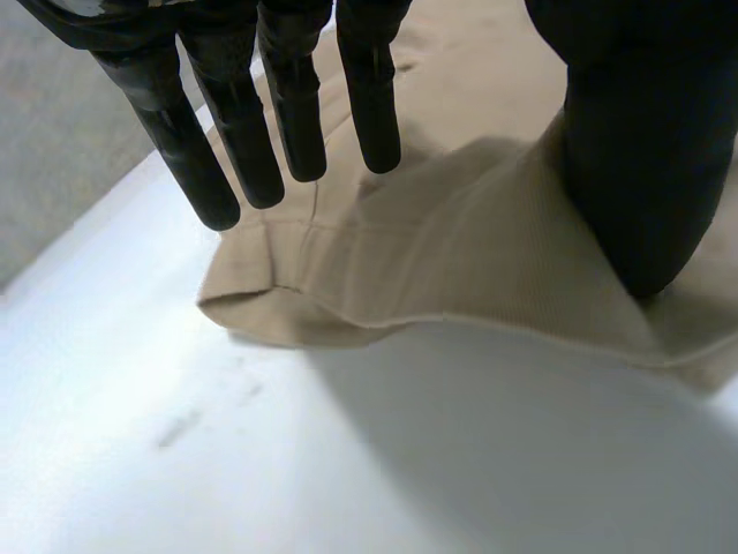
Q1. Let me know the depth of the spot at (99,404). Roughly is fine.
A1. 27cm

Q2. Measure the spot at (99,404) to the spot at (21,155), straight line. Roughly is fine.
A2. 51cm

Q3. Which of the two, the spot at (21,155) or the spot at (361,379), is further from the camera?
A3. the spot at (21,155)

